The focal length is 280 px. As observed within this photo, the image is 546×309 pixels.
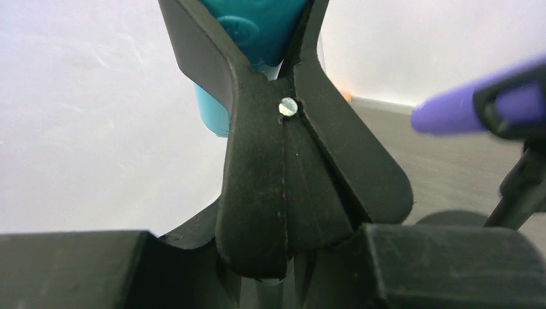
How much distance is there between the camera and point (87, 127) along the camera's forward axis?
0.27m

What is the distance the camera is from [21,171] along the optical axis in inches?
9.26

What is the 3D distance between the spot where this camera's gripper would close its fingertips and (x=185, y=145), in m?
0.24

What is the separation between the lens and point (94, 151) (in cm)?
27.7

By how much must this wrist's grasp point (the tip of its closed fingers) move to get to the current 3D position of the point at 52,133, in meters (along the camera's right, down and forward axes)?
(-0.193, -0.038, 0.095)

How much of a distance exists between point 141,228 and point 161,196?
0.149 feet

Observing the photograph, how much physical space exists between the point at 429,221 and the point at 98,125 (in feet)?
1.12

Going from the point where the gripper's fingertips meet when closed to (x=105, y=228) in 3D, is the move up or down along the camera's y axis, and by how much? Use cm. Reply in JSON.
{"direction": "down", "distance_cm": 6.3}

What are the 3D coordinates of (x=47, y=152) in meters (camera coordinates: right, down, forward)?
(-0.201, -0.004, 0.245)

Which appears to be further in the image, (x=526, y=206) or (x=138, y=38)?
(x=138, y=38)

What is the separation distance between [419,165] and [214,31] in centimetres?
33.2

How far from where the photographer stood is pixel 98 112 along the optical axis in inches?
10.59

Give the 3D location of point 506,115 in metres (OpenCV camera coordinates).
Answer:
(0.109, -0.019, 0.128)

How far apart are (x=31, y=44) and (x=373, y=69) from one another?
40.9 cm

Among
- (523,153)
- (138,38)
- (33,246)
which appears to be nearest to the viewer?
(33,246)

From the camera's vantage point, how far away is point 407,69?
397mm

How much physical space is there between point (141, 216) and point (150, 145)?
91 mm

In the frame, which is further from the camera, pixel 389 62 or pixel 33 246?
pixel 389 62

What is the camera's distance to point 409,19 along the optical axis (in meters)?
0.35

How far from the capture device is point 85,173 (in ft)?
0.91

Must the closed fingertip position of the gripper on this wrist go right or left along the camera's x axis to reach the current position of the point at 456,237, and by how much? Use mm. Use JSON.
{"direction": "right", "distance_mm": 25}

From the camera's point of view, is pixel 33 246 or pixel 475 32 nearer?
pixel 33 246

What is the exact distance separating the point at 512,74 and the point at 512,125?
23mm

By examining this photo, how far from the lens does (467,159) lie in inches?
12.86

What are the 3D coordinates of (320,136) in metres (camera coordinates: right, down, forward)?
(0.011, -0.005, 0.064)

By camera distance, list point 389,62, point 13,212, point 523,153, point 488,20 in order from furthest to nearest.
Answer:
point 389,62
point 488,20
point 13,212
point 523,153

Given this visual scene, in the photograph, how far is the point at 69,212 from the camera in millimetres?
274
